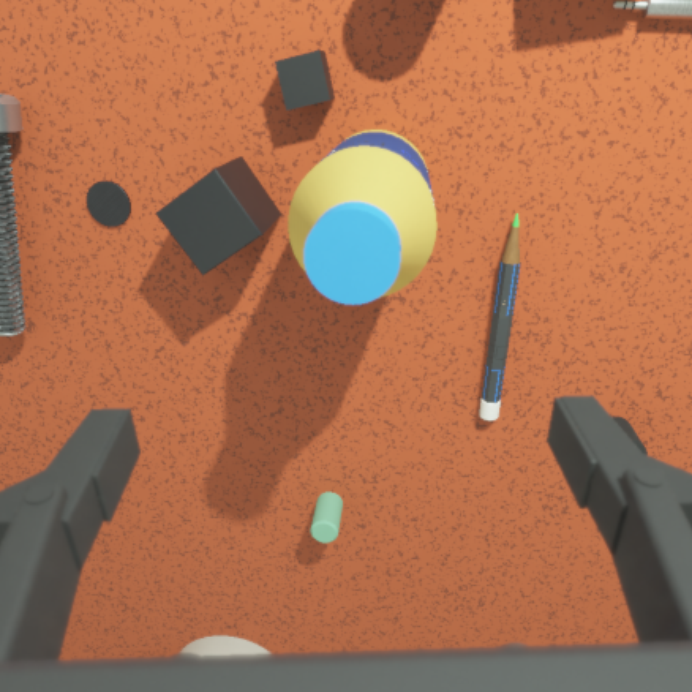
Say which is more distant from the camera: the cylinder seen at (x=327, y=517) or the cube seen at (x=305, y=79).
the cylinder
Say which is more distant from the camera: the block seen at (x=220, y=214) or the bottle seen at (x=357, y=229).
the block
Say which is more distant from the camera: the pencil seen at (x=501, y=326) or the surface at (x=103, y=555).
the surface at (x=103, y=555)
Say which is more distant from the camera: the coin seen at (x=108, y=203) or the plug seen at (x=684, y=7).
the coin
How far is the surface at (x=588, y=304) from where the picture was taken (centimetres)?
33.2 cm
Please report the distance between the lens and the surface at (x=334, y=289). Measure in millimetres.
197 mm
